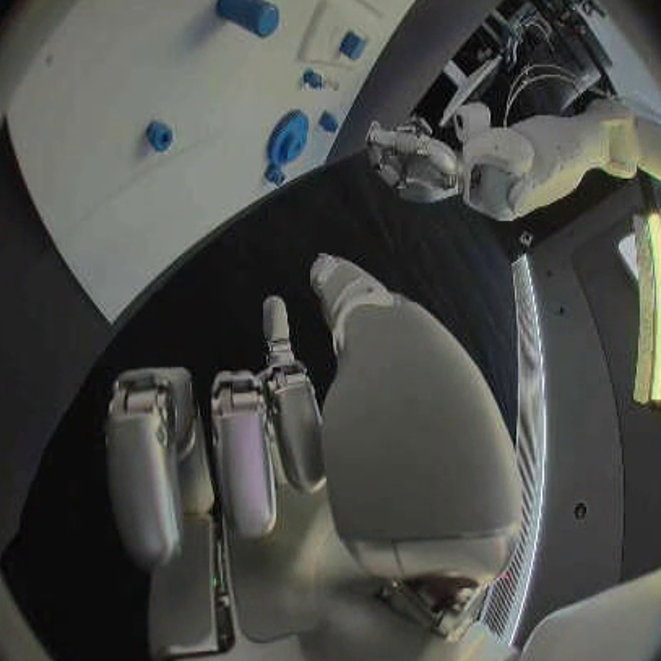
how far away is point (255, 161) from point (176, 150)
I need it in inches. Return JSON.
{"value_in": 4.5}

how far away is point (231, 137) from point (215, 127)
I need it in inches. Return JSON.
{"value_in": 1.0}

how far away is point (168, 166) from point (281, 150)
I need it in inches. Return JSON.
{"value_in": 5.4}

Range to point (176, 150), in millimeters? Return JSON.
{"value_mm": 119}

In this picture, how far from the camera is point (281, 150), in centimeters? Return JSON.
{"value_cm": 22.3}

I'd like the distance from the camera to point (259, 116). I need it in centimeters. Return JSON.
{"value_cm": 16.9}

